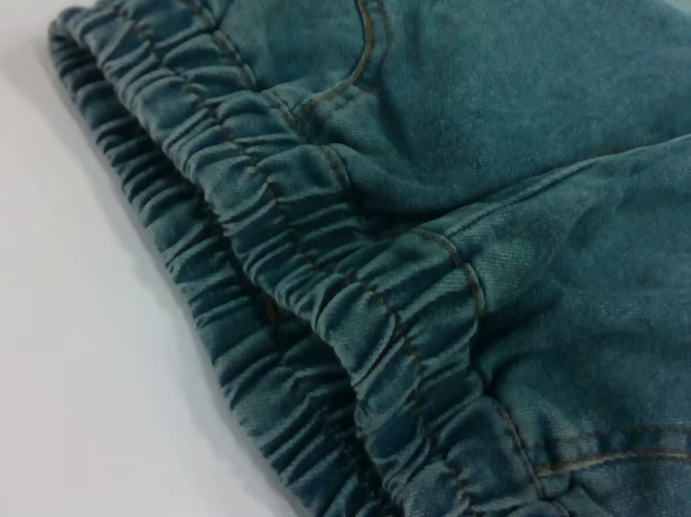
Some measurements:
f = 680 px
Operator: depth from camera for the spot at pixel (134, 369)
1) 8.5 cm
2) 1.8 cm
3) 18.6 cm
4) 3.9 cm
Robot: 3
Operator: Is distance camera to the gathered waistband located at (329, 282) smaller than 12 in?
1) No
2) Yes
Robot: 2
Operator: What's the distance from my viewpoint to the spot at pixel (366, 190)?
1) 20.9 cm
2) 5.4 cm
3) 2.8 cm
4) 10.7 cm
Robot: 1
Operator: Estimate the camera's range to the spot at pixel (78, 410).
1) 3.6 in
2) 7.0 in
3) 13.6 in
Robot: 2
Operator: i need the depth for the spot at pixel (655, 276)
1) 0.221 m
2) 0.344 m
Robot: 1
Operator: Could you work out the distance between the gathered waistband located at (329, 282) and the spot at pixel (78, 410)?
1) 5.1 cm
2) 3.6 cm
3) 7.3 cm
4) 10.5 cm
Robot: 3
